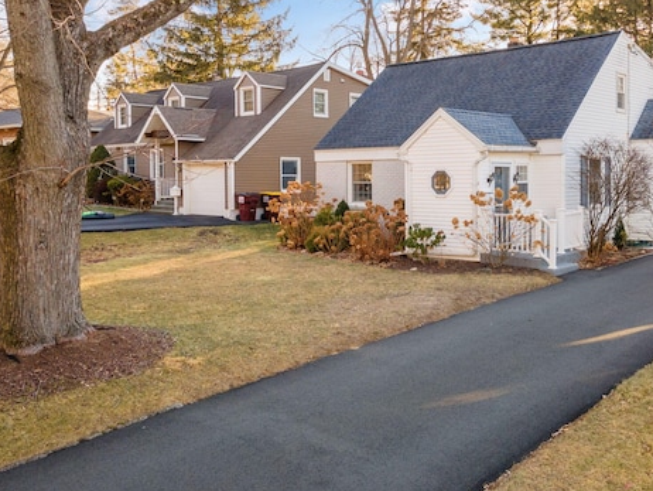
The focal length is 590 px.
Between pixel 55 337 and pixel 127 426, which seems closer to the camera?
pixel 127 426

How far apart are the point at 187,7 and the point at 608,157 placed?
11168 millimetres

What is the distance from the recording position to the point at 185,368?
6.47 metres

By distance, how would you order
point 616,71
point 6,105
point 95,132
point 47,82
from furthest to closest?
point 6,105 > point 95,132 > point 616,71 > point 47,82

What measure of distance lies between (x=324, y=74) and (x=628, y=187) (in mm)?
15041

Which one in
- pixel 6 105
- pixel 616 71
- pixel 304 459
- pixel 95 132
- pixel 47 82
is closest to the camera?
pixel 304 459

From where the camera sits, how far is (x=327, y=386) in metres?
5.96

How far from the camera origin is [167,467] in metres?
4.40

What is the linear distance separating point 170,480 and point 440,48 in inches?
1329

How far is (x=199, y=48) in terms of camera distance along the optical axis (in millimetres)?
38974

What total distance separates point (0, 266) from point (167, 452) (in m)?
3.09

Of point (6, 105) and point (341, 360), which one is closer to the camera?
point (341, 360)

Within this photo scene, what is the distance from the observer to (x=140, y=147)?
6231 millimetres

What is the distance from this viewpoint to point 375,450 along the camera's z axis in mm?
4530

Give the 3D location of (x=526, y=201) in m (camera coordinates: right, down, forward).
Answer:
(4.44, -0.97, 12.77)

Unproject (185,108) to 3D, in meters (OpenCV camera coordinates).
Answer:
(-6.35, -6.25, 27.31)

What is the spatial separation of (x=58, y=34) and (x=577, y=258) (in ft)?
37.7

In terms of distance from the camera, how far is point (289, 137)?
24.6m

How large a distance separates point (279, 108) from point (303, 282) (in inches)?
565

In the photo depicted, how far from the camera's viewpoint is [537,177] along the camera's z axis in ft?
47.4

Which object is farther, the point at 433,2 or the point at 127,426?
the point at 433,2

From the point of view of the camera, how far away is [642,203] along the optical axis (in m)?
14.1

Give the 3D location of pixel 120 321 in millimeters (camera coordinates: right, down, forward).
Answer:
(-2825, 1048, 8493)
